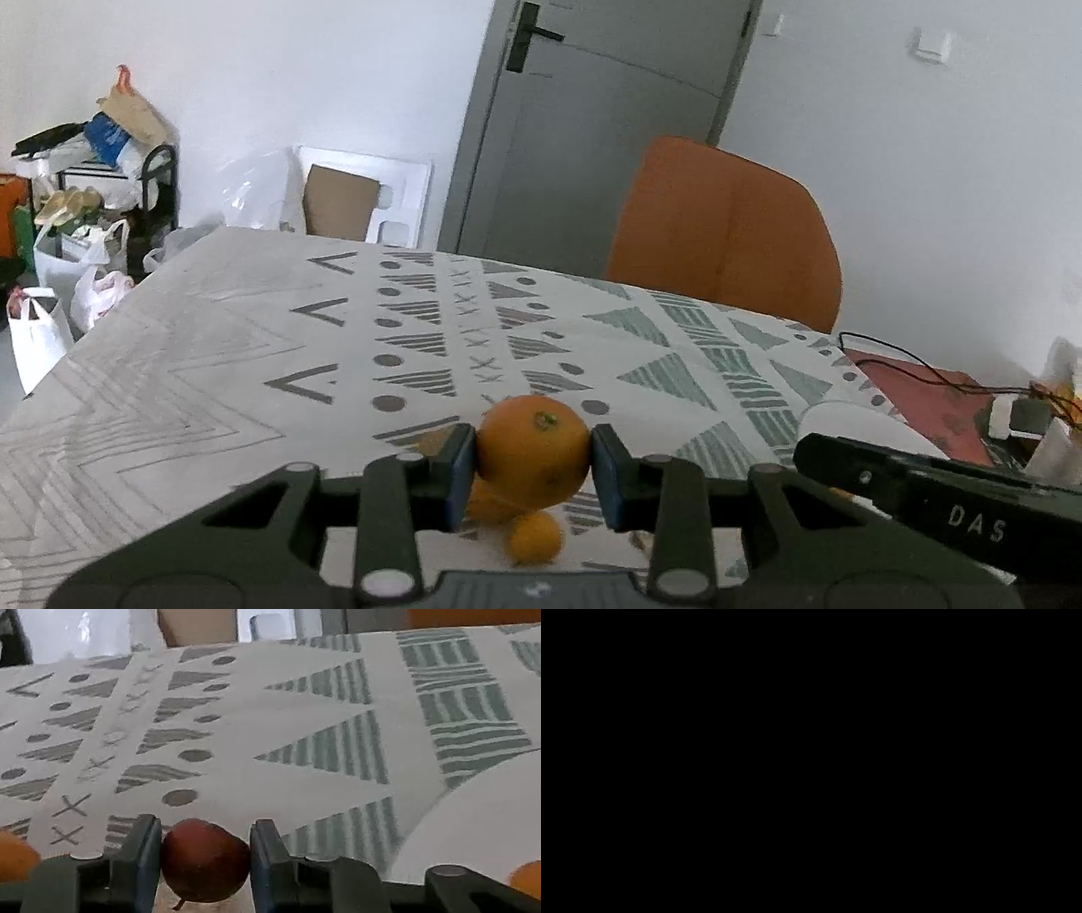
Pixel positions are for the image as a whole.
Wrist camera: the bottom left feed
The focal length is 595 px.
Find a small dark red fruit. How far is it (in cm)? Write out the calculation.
Position in the image: (205, 859)
Edges: (199, 819), (211, 902)
Span in pixels = √((211 - 199)² + (902 - 819)²) = 84 px
Actual span ≈ 1.8 cm
Depth = focal length · actual span / span in pixels = 595 · 1.8 / 84 = 12.8 cm
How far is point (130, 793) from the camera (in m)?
0.32
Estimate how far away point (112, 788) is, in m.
0.33
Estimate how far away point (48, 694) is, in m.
0.49
